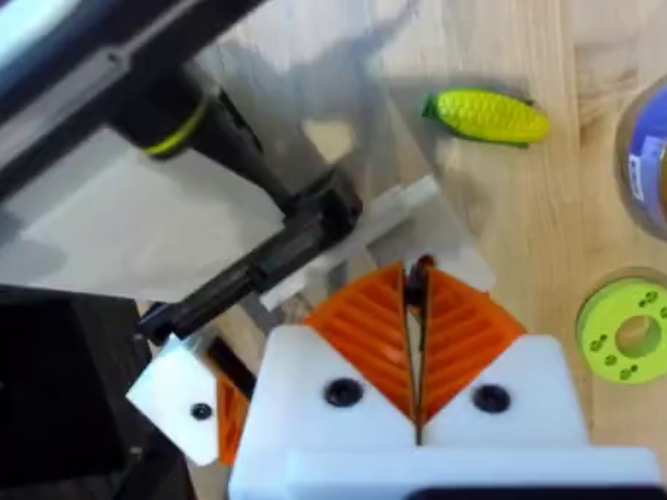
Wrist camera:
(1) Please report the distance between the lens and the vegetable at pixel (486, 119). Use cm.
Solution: 36.2
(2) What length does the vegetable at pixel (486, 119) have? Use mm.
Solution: 89
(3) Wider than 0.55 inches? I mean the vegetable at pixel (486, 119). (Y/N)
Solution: Y
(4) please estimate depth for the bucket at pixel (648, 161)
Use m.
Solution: 0.342
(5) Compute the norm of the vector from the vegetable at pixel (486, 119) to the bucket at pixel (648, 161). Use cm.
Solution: 10.8
